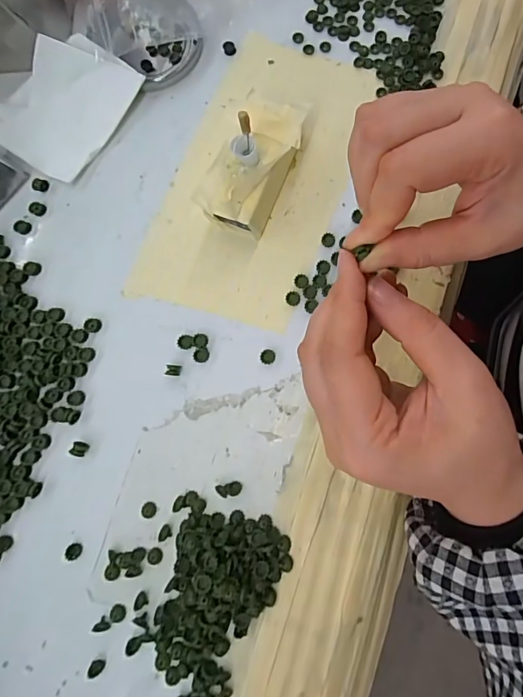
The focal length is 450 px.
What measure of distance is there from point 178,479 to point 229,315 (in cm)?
9.6

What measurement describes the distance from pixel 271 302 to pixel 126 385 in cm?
9.9

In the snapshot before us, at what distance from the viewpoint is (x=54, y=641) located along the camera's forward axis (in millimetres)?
311

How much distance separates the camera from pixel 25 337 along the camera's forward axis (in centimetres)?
31.4

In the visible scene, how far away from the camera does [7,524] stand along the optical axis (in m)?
0.317

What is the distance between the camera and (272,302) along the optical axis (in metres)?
0.284

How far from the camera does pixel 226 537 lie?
0.917 ft

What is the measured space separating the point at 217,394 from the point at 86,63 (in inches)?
9.24

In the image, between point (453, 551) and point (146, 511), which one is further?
point (146, 511)

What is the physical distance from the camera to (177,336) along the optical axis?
29.8cm

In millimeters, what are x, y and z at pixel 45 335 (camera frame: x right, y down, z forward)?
(-125, -17, 312)

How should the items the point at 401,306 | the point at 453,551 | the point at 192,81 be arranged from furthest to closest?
the point at 192,81, the point at 453,551, the point at 401,306

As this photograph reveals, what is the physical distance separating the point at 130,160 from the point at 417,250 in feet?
0.723

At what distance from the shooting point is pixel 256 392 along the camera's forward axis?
28.8cm

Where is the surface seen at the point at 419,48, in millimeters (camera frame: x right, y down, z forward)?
(108, -209, 254)

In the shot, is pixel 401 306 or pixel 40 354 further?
pixel 40 354

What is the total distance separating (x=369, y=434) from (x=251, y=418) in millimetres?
119

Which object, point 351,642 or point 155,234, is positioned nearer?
point 351,642

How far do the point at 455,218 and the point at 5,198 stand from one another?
29.5 cm

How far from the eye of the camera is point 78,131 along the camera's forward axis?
1.005ft

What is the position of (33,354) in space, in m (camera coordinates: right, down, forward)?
(-0.130, -0.006, 0.312)

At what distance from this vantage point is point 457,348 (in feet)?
0.574

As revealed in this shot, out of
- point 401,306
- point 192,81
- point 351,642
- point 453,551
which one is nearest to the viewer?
point 401,306
